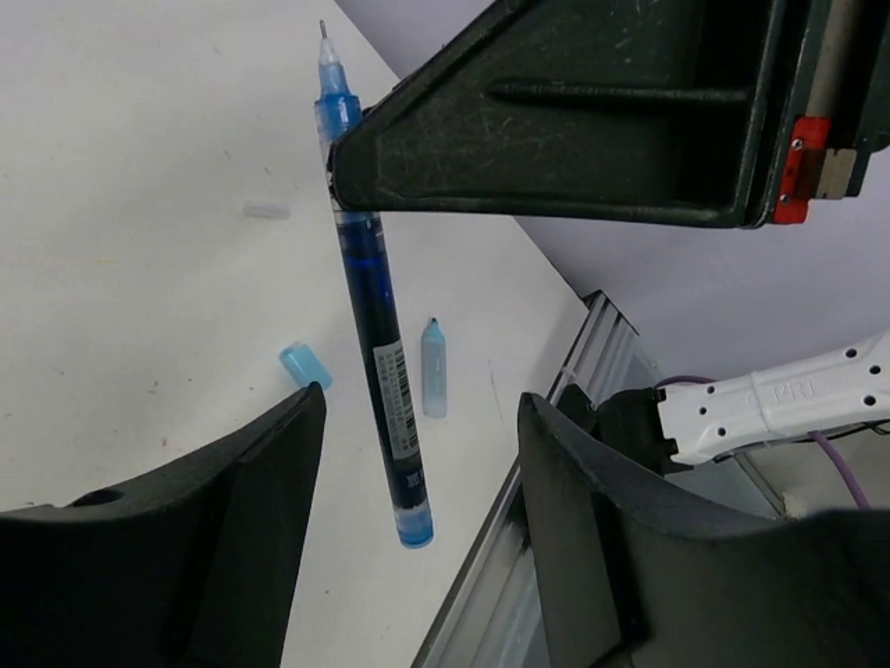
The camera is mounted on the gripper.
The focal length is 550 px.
**Need to know: does aligning with the dark blue pen require a leftward move of the jaws? Write 1 for yes and 0 for no.**
1

**The distance from the gripper fingertips to the light blue cap at [298, 358] is what?**
approx. 0.308 meters

**Project the fingertip-to-dark blue pen vector onto the approach axis: how long is it?**
approx. 0.021 meters

